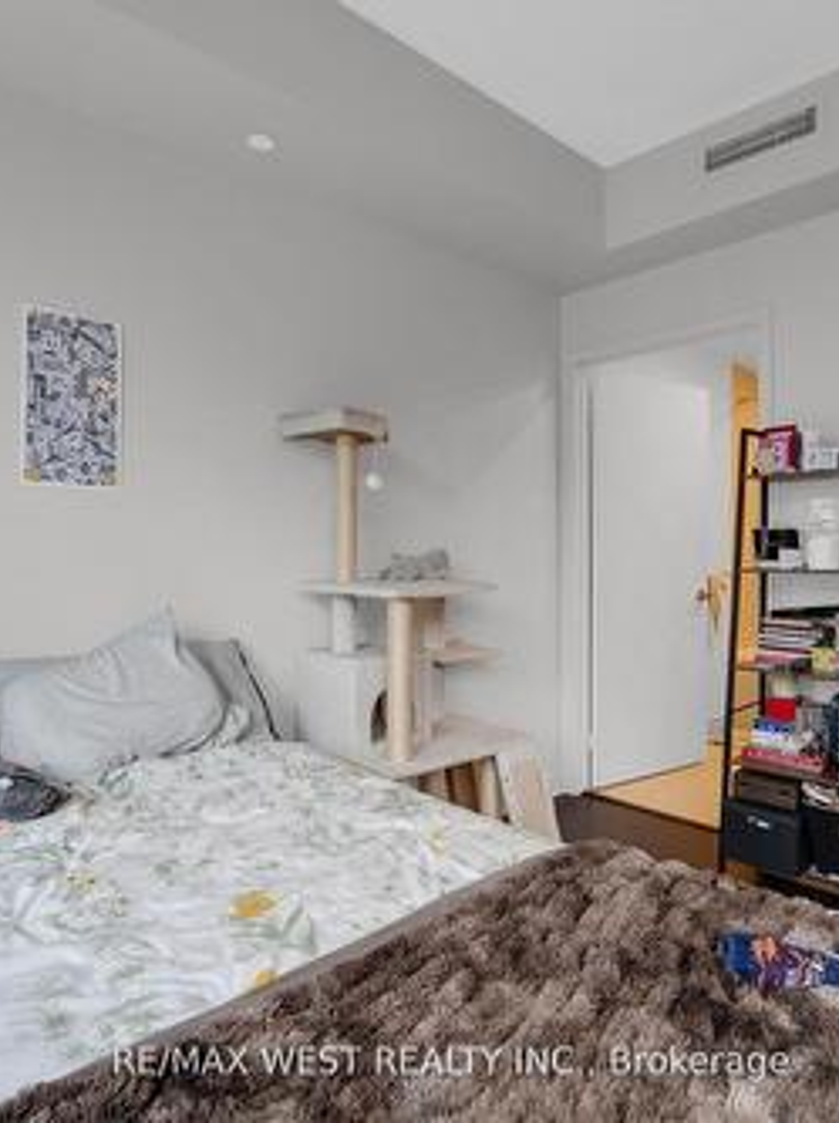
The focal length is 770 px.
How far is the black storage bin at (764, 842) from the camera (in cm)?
258.2
